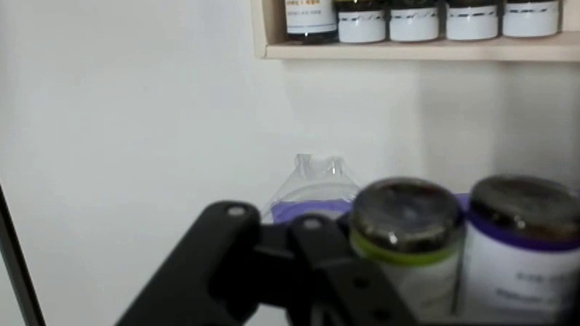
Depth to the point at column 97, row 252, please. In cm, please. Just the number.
37.9
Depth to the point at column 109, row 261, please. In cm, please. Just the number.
37.8
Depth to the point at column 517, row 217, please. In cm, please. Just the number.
10.8
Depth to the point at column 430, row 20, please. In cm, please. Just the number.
23.9
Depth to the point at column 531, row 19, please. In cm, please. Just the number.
22.6
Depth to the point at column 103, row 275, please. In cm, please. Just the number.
38.4
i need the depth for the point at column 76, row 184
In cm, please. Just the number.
36.5
